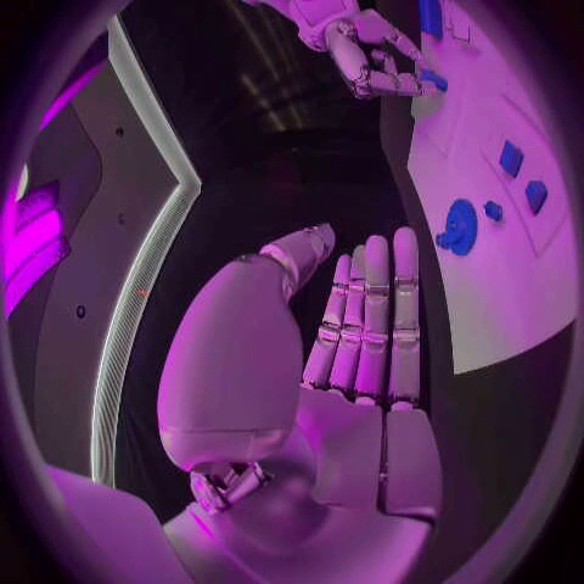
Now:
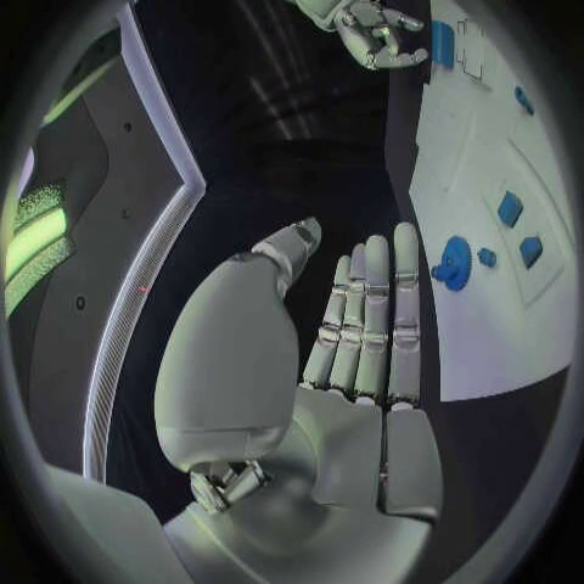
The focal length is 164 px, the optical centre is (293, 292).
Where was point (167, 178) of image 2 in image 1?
[162, 179]
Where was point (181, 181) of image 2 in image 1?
[176, 182]
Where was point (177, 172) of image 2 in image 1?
[171, 172]
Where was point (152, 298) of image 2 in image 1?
[152, 301]
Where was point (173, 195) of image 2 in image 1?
[169, 196]
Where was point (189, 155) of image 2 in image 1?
[182, 155]
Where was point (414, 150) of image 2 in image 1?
[410, 124]
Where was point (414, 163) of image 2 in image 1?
[410, 137]
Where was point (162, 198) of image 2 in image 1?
[158, 201]
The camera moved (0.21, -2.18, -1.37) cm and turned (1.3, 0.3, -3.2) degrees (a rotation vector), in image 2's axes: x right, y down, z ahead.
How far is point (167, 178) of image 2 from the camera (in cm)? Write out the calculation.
Match in image 1: (162, 179)
Lens distortion: too large to triangulate
Estimated depth ≈ 112.5 cm
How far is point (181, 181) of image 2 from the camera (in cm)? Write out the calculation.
Match in image 1: (176, 182)
Lens distortion: too large to triangulate
Estimated depth ≈ 126.3 cm
